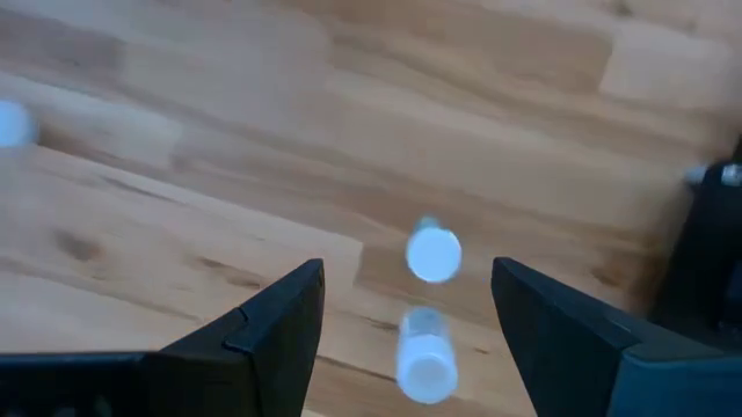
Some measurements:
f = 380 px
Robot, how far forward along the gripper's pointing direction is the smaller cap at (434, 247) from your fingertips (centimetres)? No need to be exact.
7
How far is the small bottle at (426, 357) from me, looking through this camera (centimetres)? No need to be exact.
20
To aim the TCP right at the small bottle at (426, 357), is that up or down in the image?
down
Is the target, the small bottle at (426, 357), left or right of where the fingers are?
right
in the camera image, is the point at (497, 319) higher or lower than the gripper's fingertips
lower
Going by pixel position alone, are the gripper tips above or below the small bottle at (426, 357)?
above
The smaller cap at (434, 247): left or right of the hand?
right
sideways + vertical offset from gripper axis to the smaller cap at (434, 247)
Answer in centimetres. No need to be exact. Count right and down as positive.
2, 3
